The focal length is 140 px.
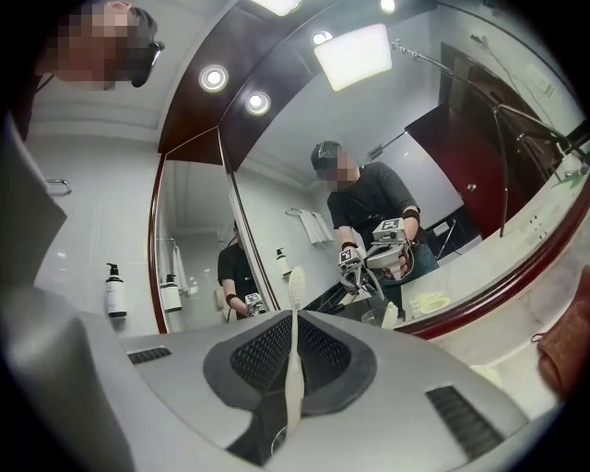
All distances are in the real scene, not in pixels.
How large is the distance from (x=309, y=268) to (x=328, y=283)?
25.3cm

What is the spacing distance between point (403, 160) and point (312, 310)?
2.38 m

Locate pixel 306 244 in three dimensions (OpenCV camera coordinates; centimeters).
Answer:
(8.9, 4.8, 118.3)

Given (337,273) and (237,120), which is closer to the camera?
(237,120)

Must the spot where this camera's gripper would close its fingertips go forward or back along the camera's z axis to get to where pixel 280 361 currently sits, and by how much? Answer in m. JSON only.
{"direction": "back", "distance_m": 0.031}

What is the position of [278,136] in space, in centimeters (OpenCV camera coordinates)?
(-15.1, -89.8, 105.3)

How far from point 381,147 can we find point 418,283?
191.6 centimetres

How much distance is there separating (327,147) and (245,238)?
1.942 feet

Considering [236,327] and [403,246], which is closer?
[236,327]

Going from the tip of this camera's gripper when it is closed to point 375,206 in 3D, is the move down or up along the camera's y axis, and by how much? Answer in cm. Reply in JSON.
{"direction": "up", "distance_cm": 22.5}

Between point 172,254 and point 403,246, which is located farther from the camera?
point 172,254

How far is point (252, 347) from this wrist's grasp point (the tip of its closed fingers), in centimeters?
5.2

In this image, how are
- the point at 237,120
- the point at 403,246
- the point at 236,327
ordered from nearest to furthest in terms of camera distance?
the point at 236,327 < the point at 403,246 < the point at 237,120

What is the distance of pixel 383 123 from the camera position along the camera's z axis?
116.8 cm

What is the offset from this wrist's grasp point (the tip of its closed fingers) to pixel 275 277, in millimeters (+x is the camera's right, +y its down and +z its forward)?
(-113, 164, 670)

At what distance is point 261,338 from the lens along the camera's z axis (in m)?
0.06

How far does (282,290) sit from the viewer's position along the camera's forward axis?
76.4cm

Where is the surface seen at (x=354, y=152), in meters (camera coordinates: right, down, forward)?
(0.751, -1.117, 1.544)

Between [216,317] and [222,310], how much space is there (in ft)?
0.37

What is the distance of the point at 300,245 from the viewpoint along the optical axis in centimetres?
110.8

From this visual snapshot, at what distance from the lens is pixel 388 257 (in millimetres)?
287

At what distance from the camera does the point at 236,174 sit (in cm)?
99.2

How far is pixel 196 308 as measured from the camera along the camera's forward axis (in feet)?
4.05

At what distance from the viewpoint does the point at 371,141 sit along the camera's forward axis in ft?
4.66

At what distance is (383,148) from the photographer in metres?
1.63

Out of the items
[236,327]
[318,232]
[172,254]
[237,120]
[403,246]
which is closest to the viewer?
[236,327]

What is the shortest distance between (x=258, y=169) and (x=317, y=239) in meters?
0.88
